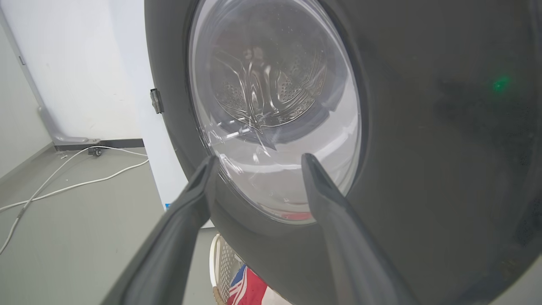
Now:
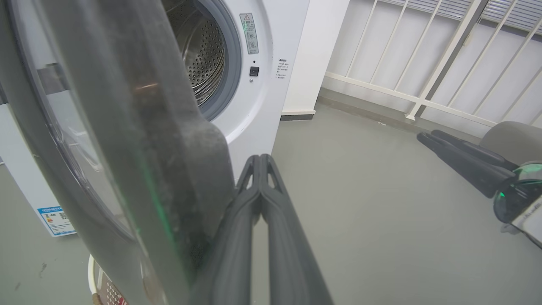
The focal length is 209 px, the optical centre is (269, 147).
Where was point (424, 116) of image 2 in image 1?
out of view
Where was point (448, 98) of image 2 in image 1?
out of view
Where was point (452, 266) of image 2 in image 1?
out of view
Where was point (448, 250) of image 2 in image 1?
out of view
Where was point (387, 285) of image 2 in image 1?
out of view
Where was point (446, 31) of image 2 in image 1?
out of view
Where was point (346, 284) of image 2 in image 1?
out of view
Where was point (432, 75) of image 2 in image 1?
out of view
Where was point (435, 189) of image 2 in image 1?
out of view
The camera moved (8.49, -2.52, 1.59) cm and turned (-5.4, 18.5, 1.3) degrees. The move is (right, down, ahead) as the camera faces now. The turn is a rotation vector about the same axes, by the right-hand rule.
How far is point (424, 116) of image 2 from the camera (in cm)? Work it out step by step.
Same point in image 1: out of view, so can't triangulate
Depth: about 167.3 cm
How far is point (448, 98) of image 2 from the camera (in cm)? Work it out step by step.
Same point in image 1: out of view, so can't triangulate
Depth: about 151.7 cm
